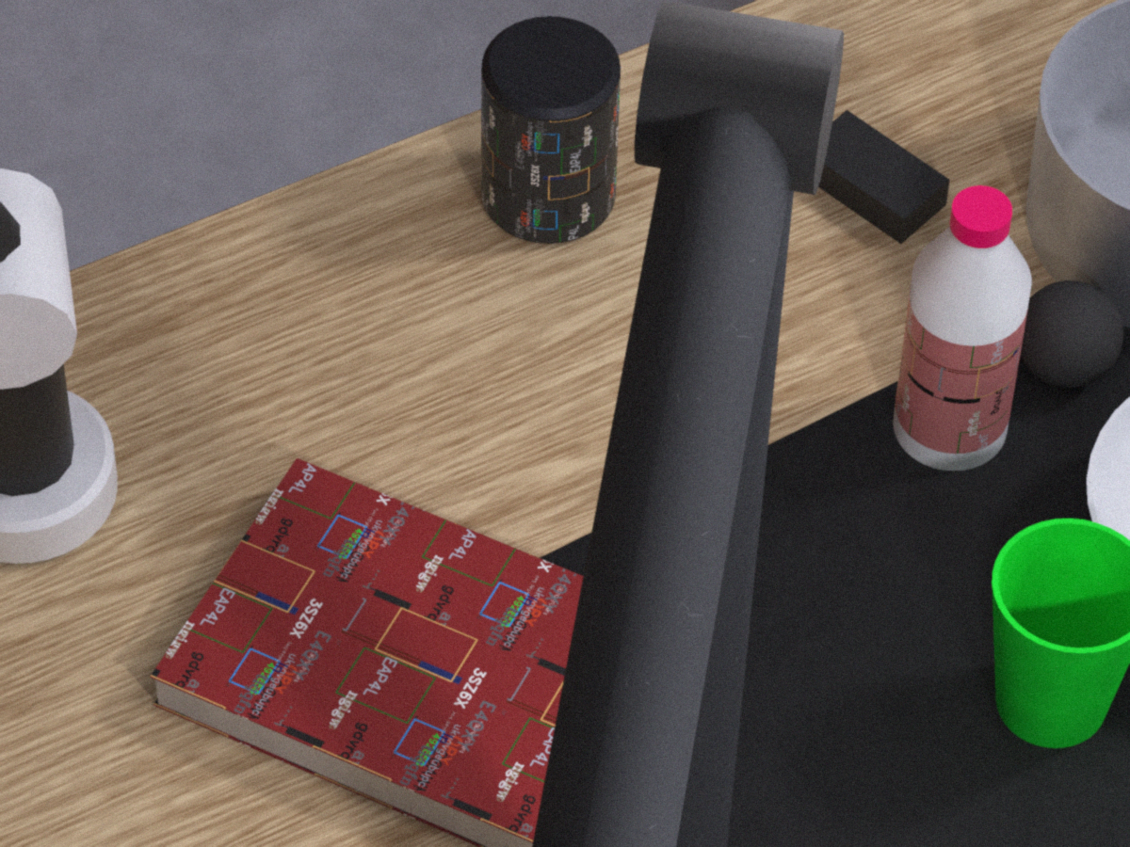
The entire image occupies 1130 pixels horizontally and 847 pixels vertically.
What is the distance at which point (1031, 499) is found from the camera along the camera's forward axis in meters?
2.169

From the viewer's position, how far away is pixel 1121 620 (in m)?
2.054

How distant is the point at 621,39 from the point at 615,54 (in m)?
1.283

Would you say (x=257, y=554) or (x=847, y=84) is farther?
(x=847, y=84)

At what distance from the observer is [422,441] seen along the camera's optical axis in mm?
2186

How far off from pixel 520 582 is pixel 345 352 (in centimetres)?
19.4

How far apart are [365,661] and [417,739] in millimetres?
53

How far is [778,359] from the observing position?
2223mm

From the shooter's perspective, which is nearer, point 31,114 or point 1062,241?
point 1062,241

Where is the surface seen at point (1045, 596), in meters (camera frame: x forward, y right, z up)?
(2.071, 0.240, -0.086)

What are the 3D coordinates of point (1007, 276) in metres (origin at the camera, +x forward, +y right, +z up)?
(2.075, 0.221, 0.074)

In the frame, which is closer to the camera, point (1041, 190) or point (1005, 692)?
point (1005, 692)

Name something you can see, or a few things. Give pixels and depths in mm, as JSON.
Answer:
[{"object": "can", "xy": [549, 129], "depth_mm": 2189}, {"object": "bottle", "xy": [962, 337], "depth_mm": 2090}]

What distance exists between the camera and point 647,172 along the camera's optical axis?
230.1cm

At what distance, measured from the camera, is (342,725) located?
2.046 m

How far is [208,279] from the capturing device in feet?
7.381

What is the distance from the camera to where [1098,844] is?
80.40 inches

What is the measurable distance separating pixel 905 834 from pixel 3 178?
1.791ft
